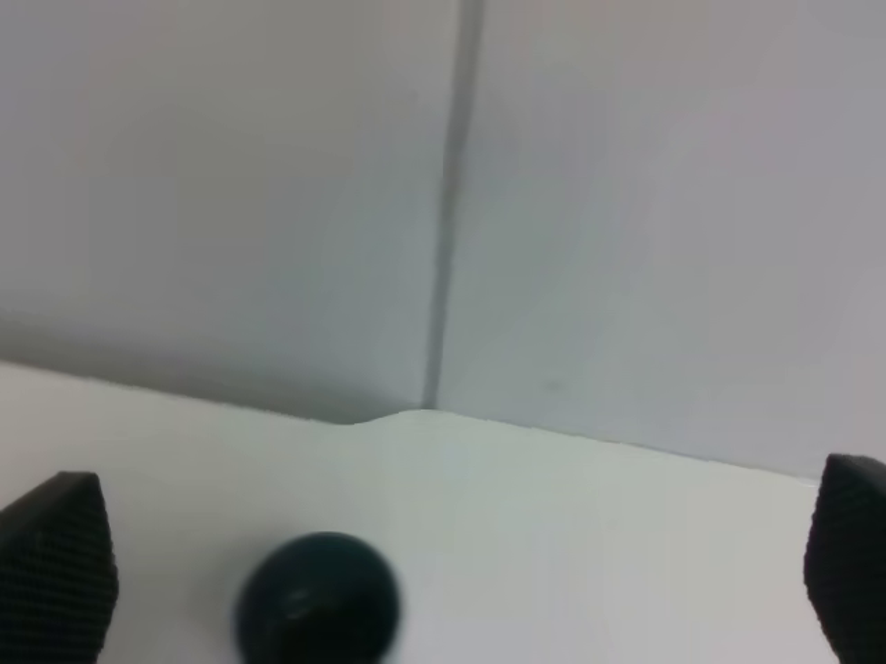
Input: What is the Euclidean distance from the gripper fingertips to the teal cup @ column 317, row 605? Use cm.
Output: 28.1 cm
